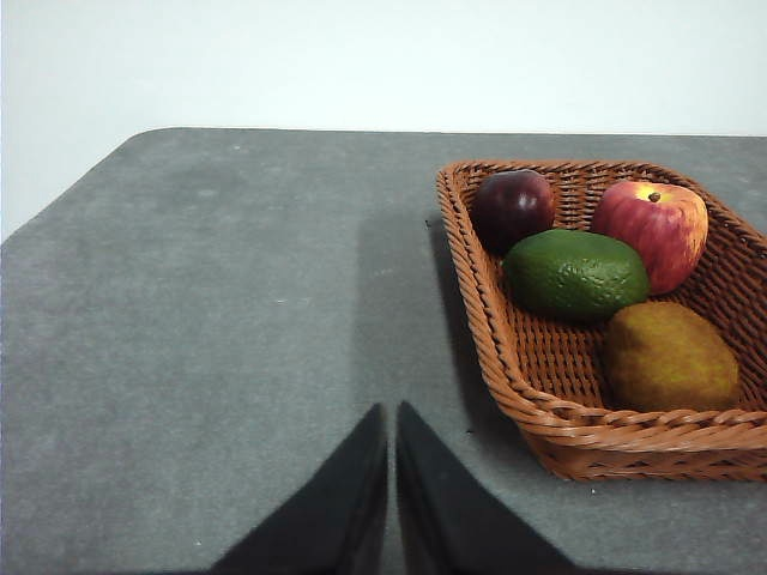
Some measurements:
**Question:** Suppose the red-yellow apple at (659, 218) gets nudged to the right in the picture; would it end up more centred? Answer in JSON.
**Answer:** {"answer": "no"}

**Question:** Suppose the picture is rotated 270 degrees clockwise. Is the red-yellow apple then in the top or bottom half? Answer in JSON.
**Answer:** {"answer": "top"}

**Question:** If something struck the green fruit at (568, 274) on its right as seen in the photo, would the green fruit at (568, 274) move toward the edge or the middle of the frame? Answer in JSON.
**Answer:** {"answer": "the middle"}

